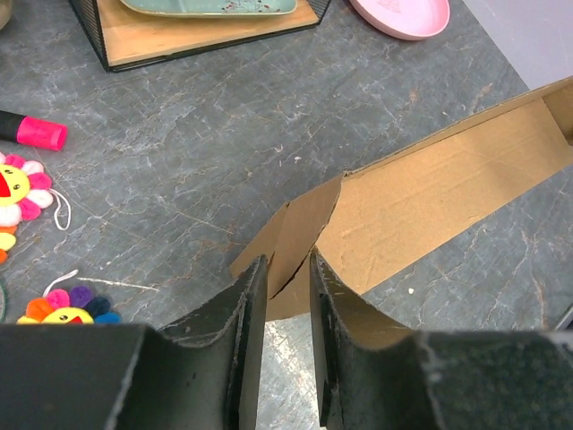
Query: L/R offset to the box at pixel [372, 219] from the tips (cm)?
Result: 4.9 cm to the right or so.
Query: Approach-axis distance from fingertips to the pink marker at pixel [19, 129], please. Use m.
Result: 0.177 m in the pointing direction.
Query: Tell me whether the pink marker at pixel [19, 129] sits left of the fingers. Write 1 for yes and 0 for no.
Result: 1
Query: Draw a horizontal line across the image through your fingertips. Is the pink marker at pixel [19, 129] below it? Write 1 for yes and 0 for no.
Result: 0.
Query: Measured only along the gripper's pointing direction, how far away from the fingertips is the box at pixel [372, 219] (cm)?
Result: 4.8 cm along the approach axis.
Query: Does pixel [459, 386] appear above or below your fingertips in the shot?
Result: In the shot, pixel [459, 386] is below the fingertips.
